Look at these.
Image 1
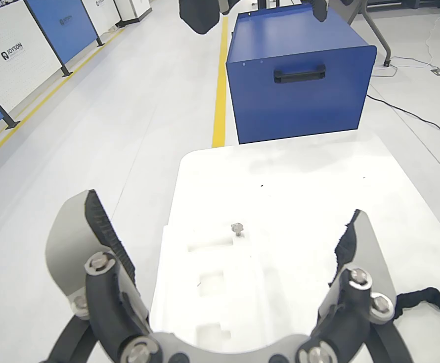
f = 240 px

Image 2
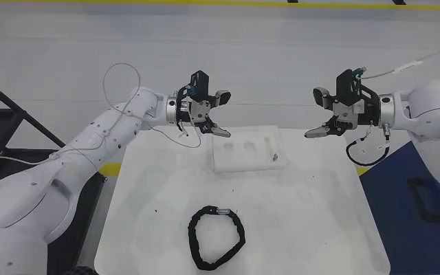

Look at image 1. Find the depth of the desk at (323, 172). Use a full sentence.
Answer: The desk at (323, 172) appears at a camera distance of 61.6 cm.
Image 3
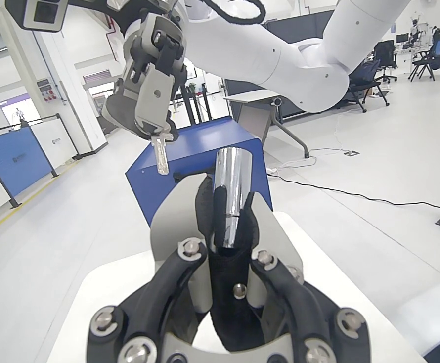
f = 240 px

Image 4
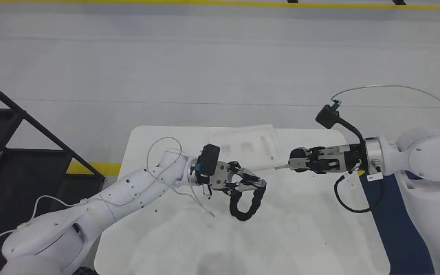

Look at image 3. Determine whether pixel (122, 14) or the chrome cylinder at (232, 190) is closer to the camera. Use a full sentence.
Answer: Of the two, pixel (122, 14) and the chrome cylinder at (232, 190), the one nearest the camera is the chrome cylinder at (232, 190).
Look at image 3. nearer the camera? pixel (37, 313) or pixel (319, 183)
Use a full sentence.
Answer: Checking pixel (37, 313) against pixel (319, 183), the one with less depth is pixel (37, 313).
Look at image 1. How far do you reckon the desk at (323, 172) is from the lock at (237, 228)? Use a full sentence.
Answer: The 3D distance between the desk at (323, 172) and the lock at (237, 228) comes to 29.3 cm.
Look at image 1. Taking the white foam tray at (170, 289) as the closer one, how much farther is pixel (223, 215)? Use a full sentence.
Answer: Relative to the camera, pixel (223, 215) is deeper than the white foam tray at (170, 289) by 14.5 cm.
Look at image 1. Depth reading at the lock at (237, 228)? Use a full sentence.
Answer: Looking through the camera, the lock at (237, 228) is about 49.6 cm away.
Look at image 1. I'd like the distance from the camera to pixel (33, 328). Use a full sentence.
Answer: Looking through the camera, pixel (33, 328) is about 107.9 cm away.
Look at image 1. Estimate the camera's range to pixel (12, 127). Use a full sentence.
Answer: Pixel (12, 127) sits 286.9 cm from the camera.
